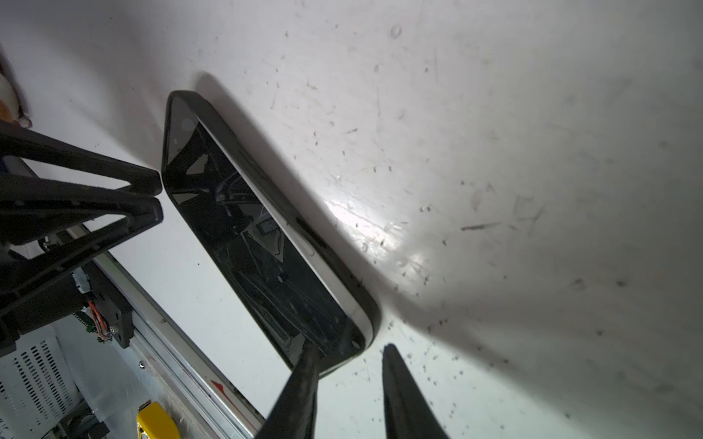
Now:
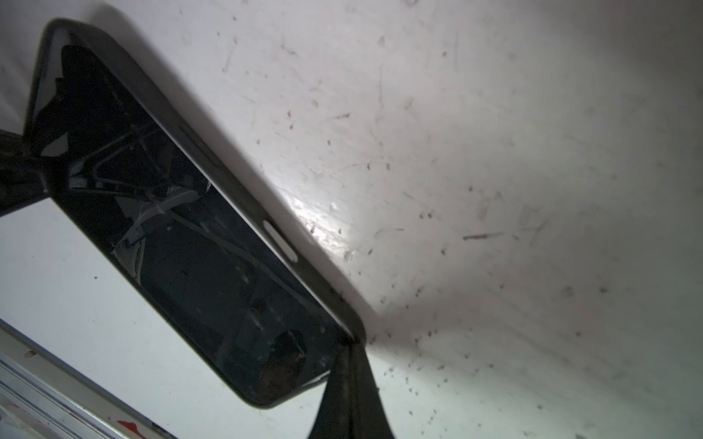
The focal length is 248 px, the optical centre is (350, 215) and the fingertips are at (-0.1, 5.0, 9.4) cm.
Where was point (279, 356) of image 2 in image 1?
[311, 338]
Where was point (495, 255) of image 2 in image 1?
[494, 245]
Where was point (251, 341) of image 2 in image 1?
[291, 322]
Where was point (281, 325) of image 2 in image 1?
[308, 311]
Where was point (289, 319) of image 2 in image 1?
[313, 305]
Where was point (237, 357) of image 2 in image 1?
[285, 334]
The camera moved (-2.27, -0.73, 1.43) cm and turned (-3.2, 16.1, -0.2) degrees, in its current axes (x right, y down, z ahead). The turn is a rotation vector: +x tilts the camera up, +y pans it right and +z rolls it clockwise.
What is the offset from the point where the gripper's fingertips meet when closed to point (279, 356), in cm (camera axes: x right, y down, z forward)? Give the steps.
Match in image 1: (311, 338)
Lens distortion: small
With the camera's turn undone = (311, 338) rotated by (3.2, -16.1, 0.2) degrees = (236, 331)
Disparity in x = 236 - 279 = -43 px
Pixels from centre = 236 - 350 = -114 px
Depth = (focal length * move right - pixels from centre * move ahead) / disparity = (248 * (-2.27) - (-114) * 1.43) / (-43) = (-562.96 - (-163.02)) / (-43) = -399.94 / (-43) = 9.3 cm
Right of the camera: about -2.7 cm
Down from the camera: about 5.0 cm
Offset = (right, down, depth) - fingertips = (-2.7, 5.0, 9.3) - (-0.1, 5.0, 9.4) = (-2.6, 0.0, -0.1) cm
Between the fingers? maybe
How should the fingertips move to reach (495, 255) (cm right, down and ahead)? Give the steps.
Match in image 1: (494, 245)
Lens distortion: small
With the camera's turn undone = (494, 245) rotated by (3.2, -16.1, 0.2) degrees = (412, 229)
Disparity in x = 412 - 495 = -83 px
Pixels from centre = 412 - 350 = 62 px
Depth = (focal length * move right - pixels from centre * move ahead) / disparity = (248 * (-2.27) - 62 * 1.43) / (-83) = (-562.96 - 88.66) / (-83) = -651.62 / (-83) = 7.9 cm
Right of the camera = (x - centre x) * depth / focal length = (495 - 350) * 7.9 / 248 = 4.6 cm
Down from the camera = (y - centre y) * depth / focal length = (255 - 215) * 7.9 / 248 = 1.3 cm
Offset = (right, down, depth) - fingertips = (4.6, 1.3, 7.9) - (-0.1, 5.0, 9.4) = (4.7, -3.7, -1.5) cm
Between the fingers? no
